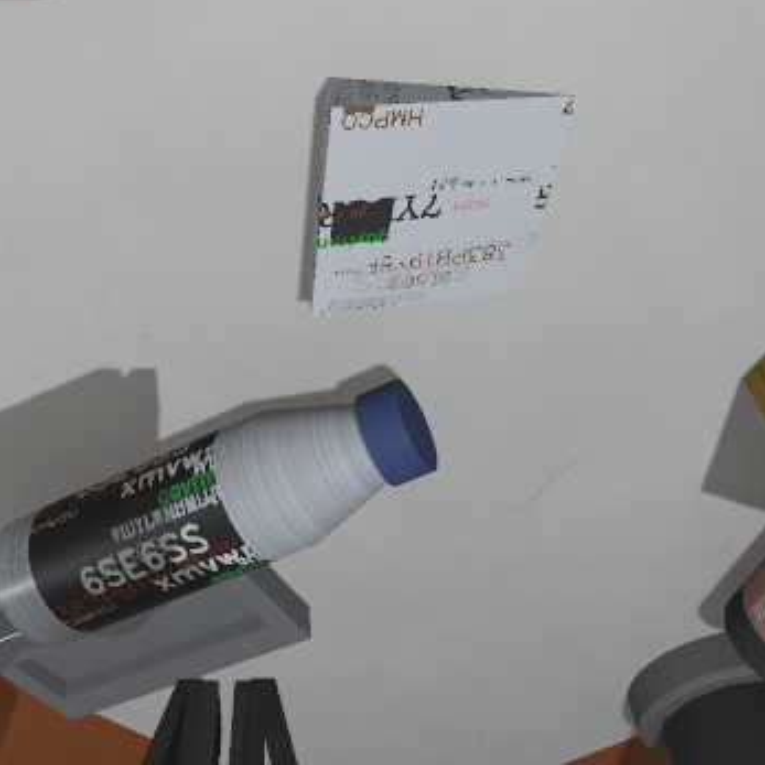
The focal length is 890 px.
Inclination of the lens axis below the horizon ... 47 degrees
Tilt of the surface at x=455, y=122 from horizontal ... 15 degrees
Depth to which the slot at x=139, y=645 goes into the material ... 0.3 inches
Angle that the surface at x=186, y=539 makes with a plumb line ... 59 degrees
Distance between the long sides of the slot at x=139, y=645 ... 1.3 inches
